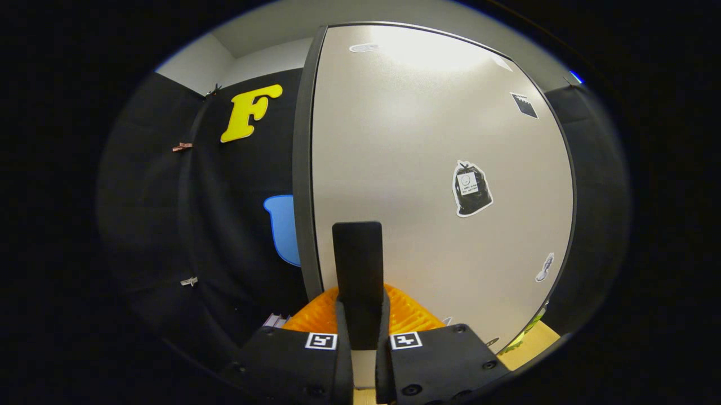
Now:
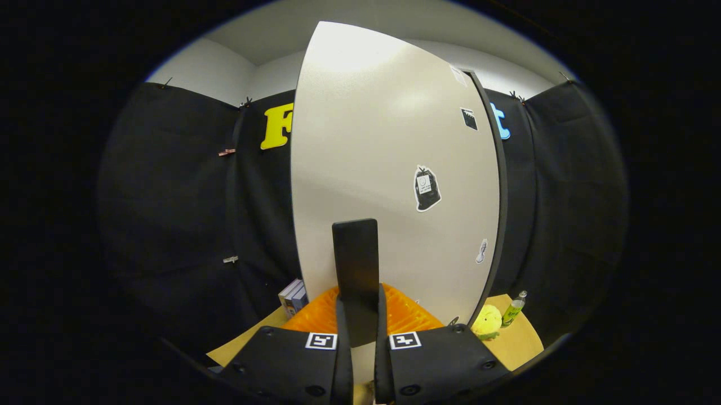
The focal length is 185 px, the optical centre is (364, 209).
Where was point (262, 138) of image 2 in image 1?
[224, 129]
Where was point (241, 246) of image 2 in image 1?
[199, 265]
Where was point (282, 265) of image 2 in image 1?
[247, 287]
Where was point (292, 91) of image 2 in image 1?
[270, 75]
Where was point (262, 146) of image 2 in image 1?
[223, 138]
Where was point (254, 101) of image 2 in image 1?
[223, 88]
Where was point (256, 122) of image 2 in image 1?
[220, 111]
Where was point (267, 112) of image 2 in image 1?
[234, 99]
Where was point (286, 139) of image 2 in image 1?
[254, 129]
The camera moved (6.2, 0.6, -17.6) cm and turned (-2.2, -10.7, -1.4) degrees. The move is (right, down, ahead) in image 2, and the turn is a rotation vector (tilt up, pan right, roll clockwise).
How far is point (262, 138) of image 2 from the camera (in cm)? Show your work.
In image 1: (224, 129)
Lens distortion: too large to triangulate
Depth: about 78.2 cm
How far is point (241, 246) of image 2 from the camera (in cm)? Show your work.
In image 1: (199, 265)
Lens distortion: too large to triangulate
Depth: about 82.5 cm
